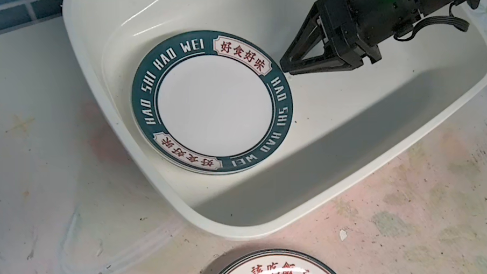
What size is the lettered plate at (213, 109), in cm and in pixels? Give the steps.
True size ≈ 17.6 cm
Edges: (132, 102), (291, 102)
Size in pixels = 291 − 132 = 159 px
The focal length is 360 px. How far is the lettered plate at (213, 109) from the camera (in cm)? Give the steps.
Depth = focal length × true size ÷ size in pixels = 360 × 17.6 ÷ 159 = 39.8 cm
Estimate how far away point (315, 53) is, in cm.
43.5
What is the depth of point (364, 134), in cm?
47.2
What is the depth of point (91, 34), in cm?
37.6
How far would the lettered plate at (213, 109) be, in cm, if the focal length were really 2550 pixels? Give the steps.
Depth = focal length × true size ÷ size in pixels = 2550 × 17.6 ÷ 159 = 282.3 cm
